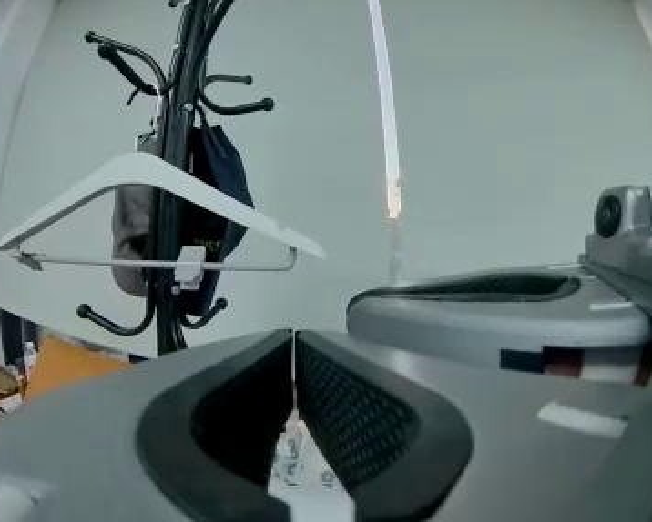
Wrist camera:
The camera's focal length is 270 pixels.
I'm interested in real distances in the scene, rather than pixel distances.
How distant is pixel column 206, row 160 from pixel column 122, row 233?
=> Roughly 17 cm in a straight line.
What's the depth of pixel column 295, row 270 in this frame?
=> Roughly 81 cm.
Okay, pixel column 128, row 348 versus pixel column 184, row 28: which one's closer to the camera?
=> Closer: pixel column 184, row 28
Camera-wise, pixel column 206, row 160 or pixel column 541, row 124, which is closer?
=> I'd say pixel column 206, row 160.
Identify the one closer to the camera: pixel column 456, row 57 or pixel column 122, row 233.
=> Pixel column 122, row 233 is nearer the lens.
